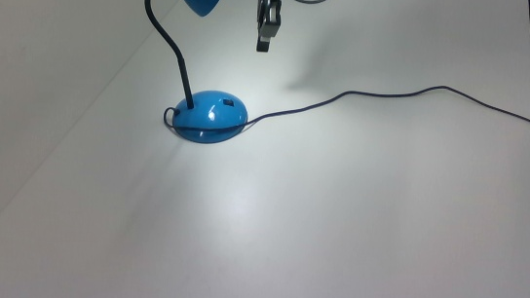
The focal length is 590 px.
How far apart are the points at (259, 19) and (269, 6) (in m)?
0.05
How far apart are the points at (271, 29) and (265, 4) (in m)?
0.04
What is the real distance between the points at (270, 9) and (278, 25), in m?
0.03
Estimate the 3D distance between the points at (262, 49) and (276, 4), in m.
0.10
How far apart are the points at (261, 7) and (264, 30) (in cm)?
4.1
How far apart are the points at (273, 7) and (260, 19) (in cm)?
4.6
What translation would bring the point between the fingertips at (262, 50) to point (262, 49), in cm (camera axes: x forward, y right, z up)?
-1.7, -0.1, 0.1
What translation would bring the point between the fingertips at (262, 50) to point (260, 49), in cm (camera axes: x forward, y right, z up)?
-1.7, -0.5, 0.1
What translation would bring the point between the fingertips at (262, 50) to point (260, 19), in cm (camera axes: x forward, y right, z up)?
-5.1, -0.7, 5.1
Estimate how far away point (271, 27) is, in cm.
100.0
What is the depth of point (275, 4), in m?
0.99
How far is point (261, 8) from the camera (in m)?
1.01
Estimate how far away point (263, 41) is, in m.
1.05
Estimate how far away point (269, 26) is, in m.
0.99
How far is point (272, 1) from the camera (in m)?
0.98
